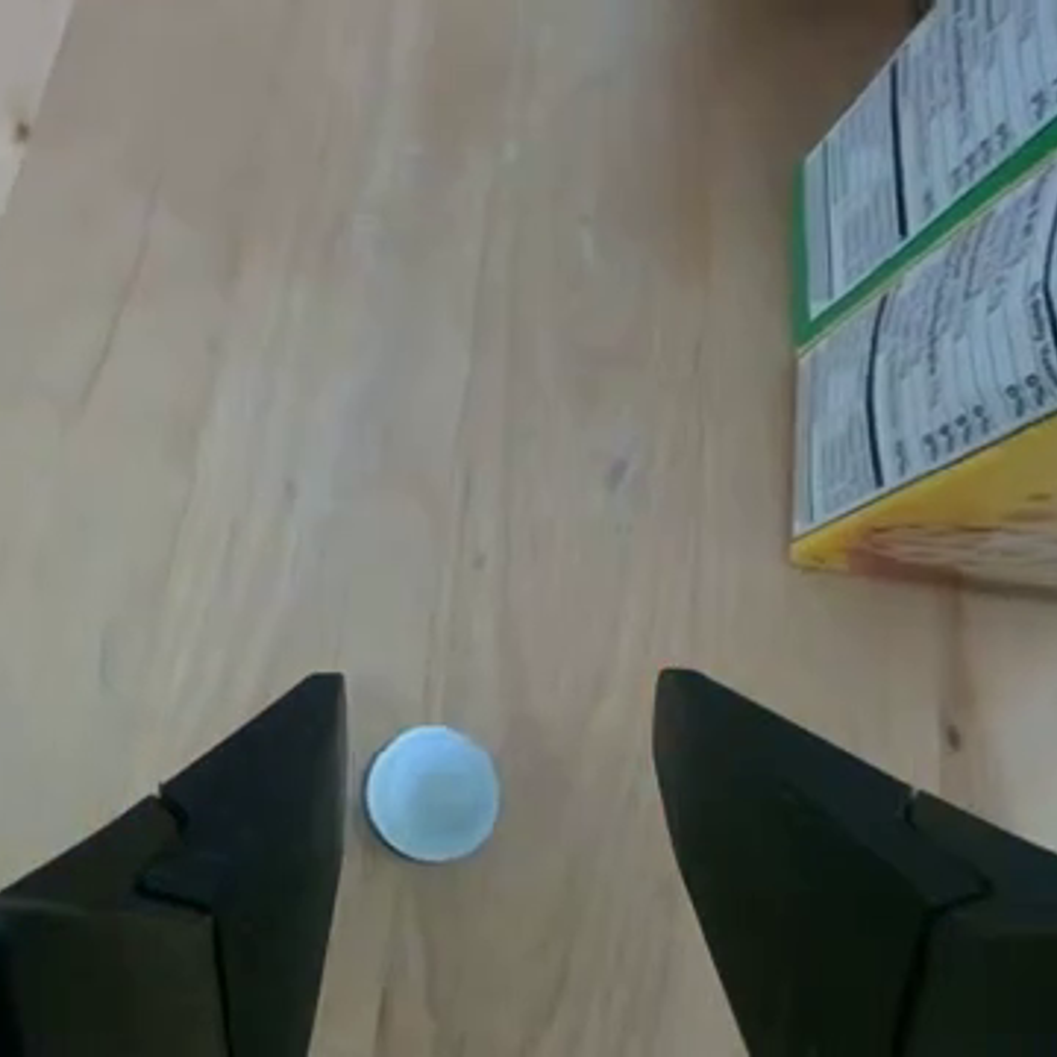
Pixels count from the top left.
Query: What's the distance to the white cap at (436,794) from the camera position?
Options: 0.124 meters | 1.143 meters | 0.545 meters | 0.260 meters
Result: 0.124 meters
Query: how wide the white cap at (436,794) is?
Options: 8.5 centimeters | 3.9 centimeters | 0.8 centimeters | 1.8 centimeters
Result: 1.8 centimeters
